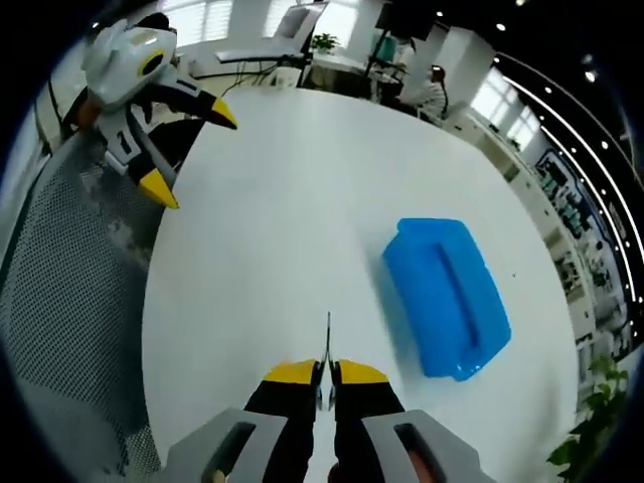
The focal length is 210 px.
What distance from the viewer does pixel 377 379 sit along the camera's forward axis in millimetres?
82

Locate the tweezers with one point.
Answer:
(327, 347)

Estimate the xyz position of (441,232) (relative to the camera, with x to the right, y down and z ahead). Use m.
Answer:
(0.151, -0.032, 0.246)

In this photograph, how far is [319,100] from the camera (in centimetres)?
48.3

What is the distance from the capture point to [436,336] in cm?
16.7

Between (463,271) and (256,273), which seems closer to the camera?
(256,273)

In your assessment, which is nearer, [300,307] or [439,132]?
[300,307]

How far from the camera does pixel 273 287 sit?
0.631ft

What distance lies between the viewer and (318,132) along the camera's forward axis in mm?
364

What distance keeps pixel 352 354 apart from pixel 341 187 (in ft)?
0.71

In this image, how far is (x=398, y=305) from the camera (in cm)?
21.5

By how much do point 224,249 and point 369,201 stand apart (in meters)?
0.20

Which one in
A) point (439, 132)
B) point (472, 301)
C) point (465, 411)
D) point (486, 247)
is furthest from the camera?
point (439, 132)

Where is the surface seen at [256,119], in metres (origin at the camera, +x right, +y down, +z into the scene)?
(-0.139, -0.281, 0.349)

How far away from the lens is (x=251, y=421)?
0.05m

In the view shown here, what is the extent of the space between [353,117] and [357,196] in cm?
32.7

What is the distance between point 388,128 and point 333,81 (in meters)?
2.48

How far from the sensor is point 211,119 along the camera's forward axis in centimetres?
18.4
